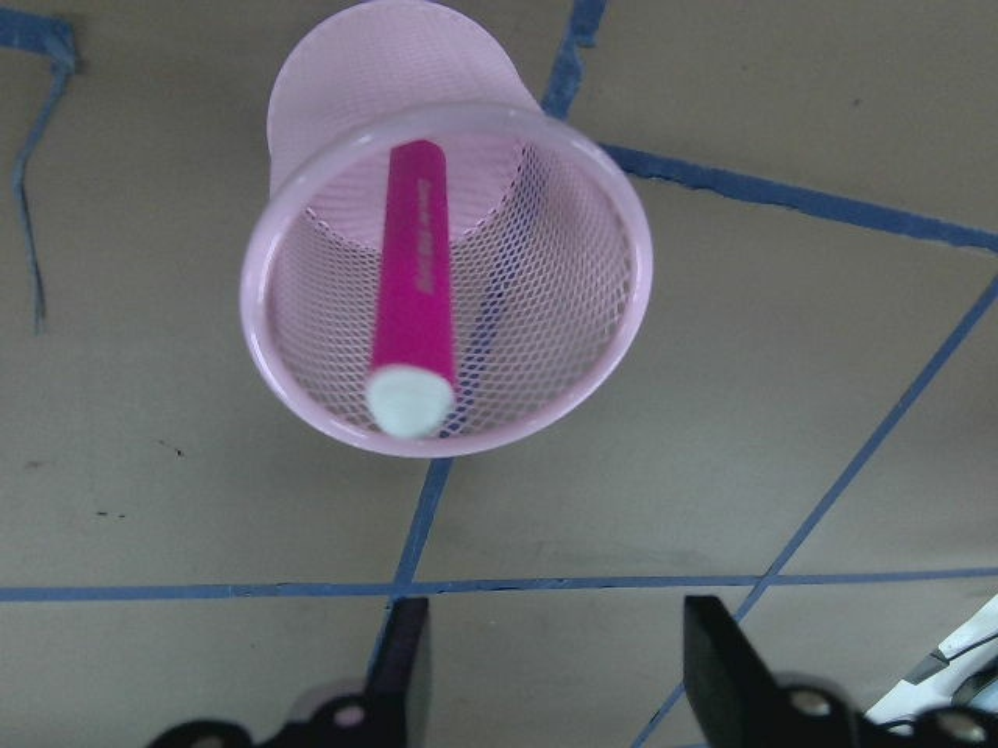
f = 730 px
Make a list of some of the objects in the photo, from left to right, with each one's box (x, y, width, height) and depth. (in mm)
- pink mesh cup: [240, 0, 412, 457]; 211 mm
- magenta marker: [366, 140, 89, 298]; 129 mm

